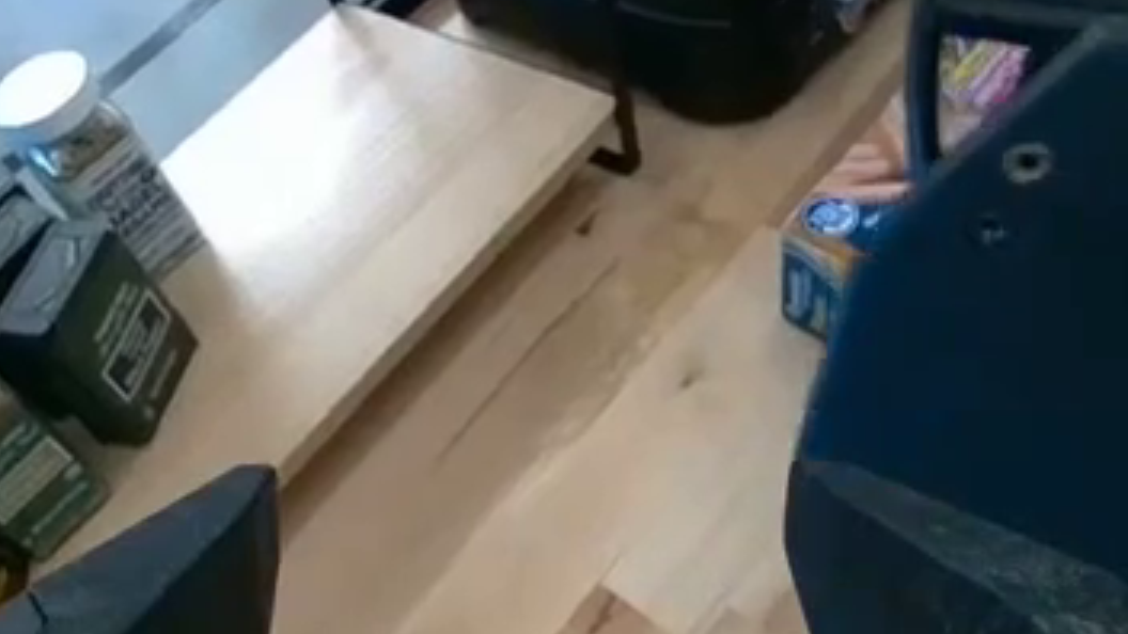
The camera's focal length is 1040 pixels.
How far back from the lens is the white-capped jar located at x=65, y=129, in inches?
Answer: About 16.8 inches
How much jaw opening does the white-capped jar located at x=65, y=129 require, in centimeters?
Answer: About 4.4 centimeters
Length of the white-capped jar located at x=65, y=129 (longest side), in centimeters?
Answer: About 11.1 centimeters
